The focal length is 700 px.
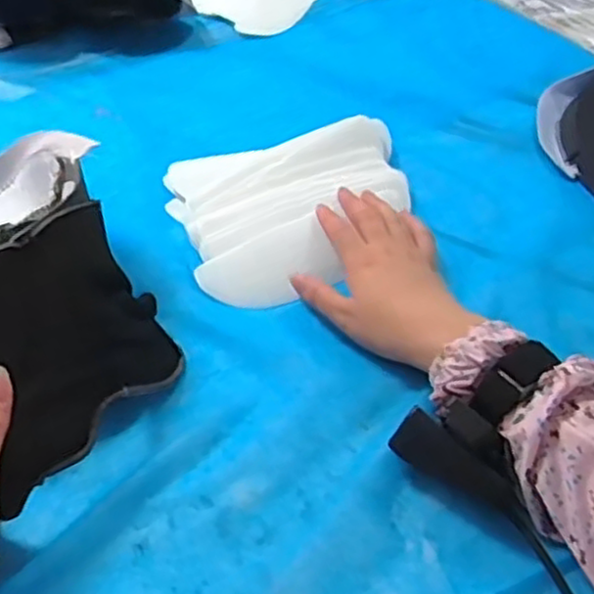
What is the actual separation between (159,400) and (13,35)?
1.804ft

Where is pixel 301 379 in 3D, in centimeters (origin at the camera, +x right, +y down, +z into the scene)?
(0.3, 5.3, 45.9)

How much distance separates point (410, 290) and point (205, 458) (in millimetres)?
168

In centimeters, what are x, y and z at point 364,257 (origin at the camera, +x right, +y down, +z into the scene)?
(4.7, -2.7, 48.5)

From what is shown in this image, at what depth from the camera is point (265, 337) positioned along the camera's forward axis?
0.490 metres

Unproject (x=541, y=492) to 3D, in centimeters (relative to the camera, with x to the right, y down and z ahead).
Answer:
(13.0, 10.4, 36.8)

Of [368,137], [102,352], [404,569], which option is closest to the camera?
[404,569]

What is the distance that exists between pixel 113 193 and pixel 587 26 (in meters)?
0.546

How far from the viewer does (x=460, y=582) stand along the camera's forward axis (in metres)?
0.361

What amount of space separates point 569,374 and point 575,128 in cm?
32.2

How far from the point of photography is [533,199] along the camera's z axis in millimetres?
570

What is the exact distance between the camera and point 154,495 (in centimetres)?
41.1

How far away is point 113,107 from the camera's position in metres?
0.689

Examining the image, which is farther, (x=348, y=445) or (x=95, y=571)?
(x=348, y=445)

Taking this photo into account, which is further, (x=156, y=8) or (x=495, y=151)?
(x=156, y=8)

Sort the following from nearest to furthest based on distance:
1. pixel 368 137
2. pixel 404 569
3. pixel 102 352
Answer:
pixel 404 569 < pixel 102 352 < pixel 368 137

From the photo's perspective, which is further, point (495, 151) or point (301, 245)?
point (495, 151)

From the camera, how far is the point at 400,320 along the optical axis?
1.446 feet

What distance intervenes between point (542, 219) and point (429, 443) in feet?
0.812

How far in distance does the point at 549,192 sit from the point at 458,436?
28.2cm

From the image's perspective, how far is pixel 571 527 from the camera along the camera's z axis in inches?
14.07

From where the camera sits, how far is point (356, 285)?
18.64 inches

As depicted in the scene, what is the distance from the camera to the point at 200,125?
0.666 m
